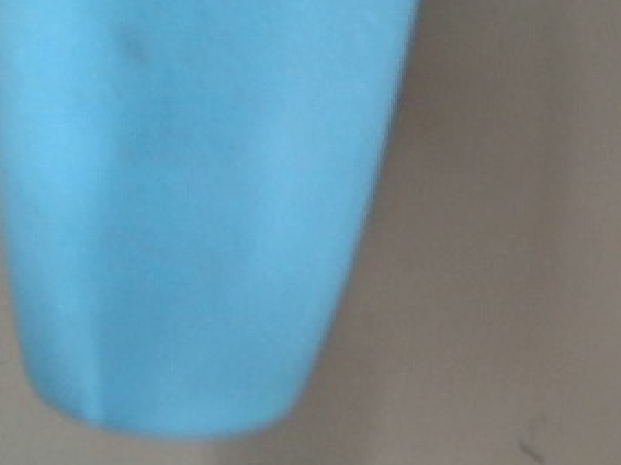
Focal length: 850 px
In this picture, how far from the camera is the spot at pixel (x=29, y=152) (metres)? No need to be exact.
Approximately 0.23 m.
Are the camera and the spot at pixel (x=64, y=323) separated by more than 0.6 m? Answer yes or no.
No.
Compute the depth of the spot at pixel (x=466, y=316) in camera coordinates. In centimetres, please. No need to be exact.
Approximately 50 cm.
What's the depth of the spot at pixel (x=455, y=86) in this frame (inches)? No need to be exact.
Approximately 20 in.
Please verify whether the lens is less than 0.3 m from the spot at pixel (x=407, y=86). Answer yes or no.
No.
